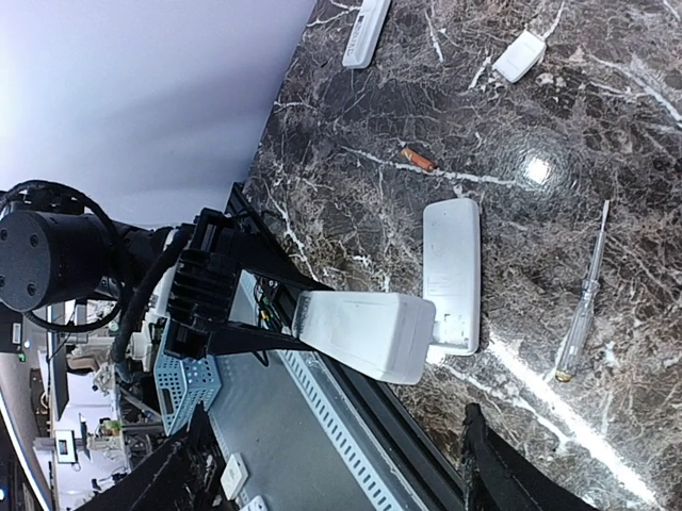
[INFO] distance camera to the spot at [252, 198] (m): 0.67
[INFO] which nearer the spot at [101, 465] or the spot at [320, 98]: spot at [320, 98]
[INFO] lens-to-spot at [156, 144] distance (m): 0.61
[INFO] sensor-to-spot at [310, 363] distance (m): 0.46
[INFO] distance from camera to the spot at [559, 181] (m): 0.24
[INFO] the spot at [449, 145] camera distance (m): 0.33
